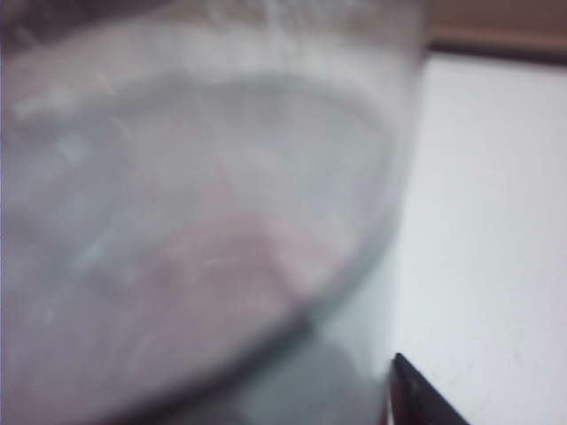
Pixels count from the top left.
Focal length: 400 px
What's the distance from my viewpoint to the point at x=548, y=386?
0.141m.

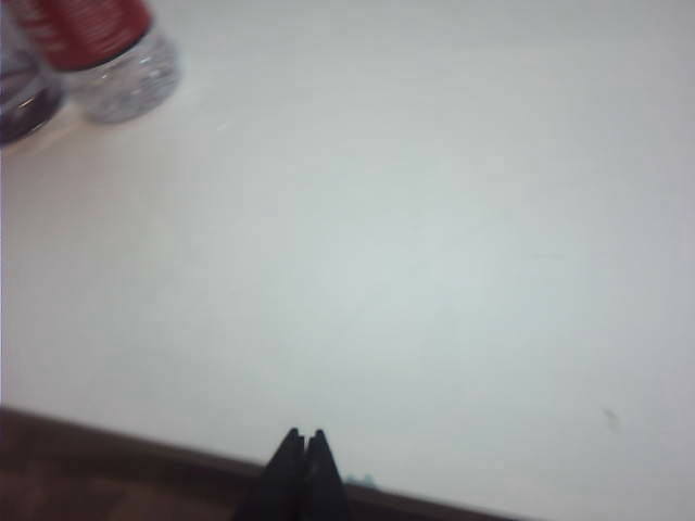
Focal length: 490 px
What's the distance from my viewpoint to the point at x=58, y=424?
0.176m.

